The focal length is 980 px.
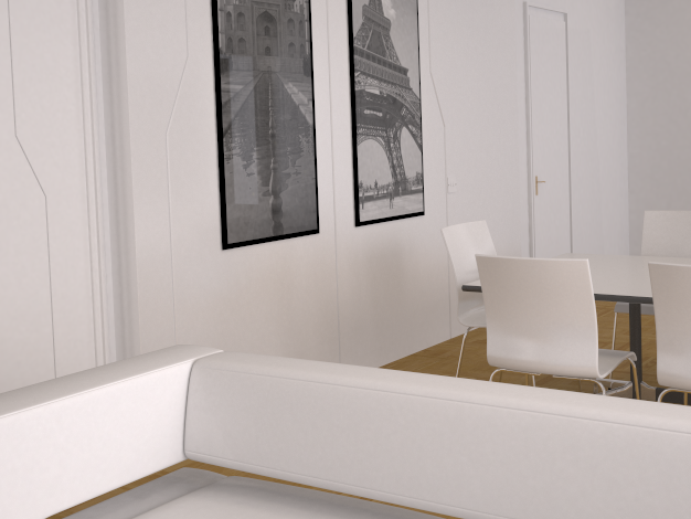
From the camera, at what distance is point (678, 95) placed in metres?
9.61

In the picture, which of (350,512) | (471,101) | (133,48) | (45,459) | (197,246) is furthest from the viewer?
(471,101)

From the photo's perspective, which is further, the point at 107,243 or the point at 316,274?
the point at 316,274

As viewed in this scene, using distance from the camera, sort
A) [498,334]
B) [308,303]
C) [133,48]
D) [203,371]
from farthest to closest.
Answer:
[308,303]
[133,48]
[498,334]
[203,371]

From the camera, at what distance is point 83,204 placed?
4324 millimetres

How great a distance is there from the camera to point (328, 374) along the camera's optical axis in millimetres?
2351

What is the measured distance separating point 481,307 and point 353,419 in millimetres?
2955

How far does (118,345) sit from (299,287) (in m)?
1.16

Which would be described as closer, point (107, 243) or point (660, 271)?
point (660, 271)

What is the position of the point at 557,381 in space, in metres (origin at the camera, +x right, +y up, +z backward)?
(1.19, -0.68, -5.51)

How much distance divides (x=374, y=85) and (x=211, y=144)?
1.45 m

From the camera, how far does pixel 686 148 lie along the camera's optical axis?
9637mm

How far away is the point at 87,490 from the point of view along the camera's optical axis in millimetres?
2332

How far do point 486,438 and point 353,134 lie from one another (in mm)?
3775

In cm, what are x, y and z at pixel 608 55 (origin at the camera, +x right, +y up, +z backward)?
(260, 201, -947)

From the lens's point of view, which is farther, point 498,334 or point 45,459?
point 498,334

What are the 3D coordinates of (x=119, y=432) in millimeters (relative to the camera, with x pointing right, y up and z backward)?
(-540, -412, -2402)

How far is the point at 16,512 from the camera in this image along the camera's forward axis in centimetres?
218

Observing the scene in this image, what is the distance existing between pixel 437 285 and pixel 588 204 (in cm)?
318

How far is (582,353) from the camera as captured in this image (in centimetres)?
377

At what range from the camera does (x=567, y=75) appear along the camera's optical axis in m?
8.59

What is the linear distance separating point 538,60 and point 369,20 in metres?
2.77

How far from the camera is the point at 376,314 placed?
5.97 m
